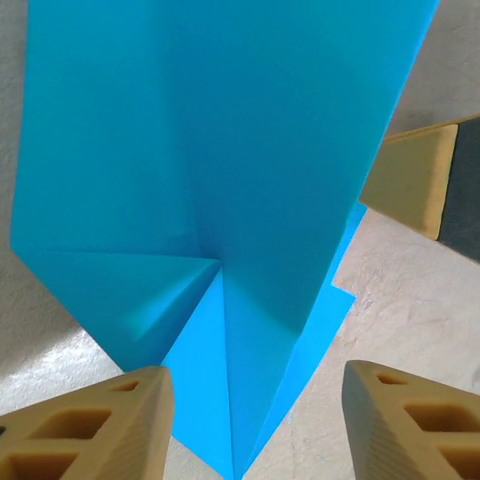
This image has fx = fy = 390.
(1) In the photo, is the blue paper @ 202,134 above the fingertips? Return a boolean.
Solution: true
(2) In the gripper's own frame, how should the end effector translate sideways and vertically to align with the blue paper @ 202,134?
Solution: left 1.2 cm and up 5.4 cm
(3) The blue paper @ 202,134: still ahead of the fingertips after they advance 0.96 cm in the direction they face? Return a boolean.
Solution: true
